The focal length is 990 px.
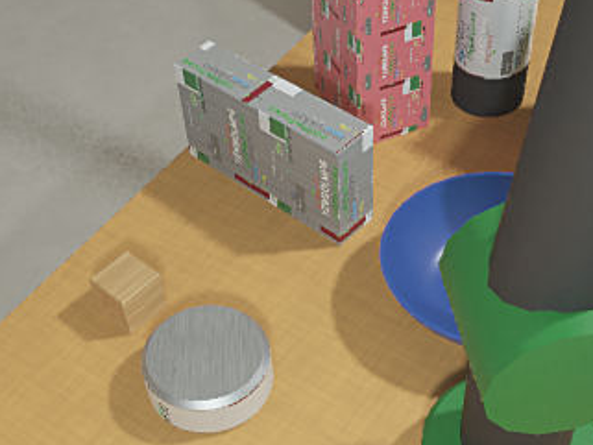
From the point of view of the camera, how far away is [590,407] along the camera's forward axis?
479mm

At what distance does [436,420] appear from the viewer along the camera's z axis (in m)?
0.59

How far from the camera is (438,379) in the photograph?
65.2 centimetres

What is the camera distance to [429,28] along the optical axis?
0.76m

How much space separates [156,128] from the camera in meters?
1.96

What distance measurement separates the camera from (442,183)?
0.72 metres
